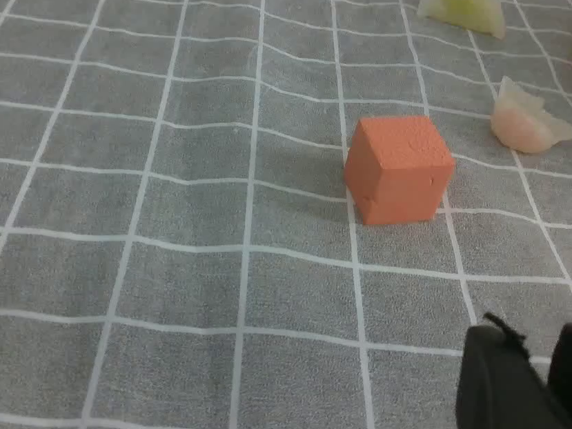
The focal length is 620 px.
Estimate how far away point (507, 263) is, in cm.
28.9
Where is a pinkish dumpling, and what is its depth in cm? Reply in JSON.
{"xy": [524, 125], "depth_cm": 34.7}
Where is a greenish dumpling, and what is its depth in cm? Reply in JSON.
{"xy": [461, 7], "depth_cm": 43.7}
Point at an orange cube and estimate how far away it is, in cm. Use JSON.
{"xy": [399, 170], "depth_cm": 26.1}
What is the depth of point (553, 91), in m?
0.408
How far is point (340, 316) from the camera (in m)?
0.254
